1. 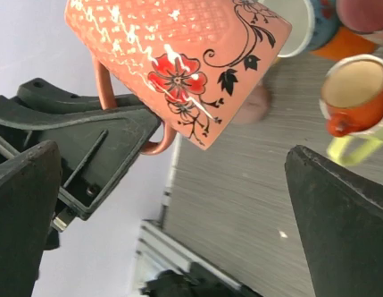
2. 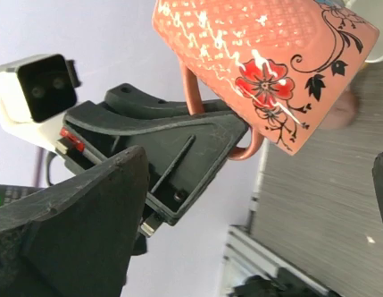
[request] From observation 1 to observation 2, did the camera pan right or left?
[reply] left
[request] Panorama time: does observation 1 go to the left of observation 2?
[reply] no
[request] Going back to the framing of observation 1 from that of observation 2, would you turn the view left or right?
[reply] right
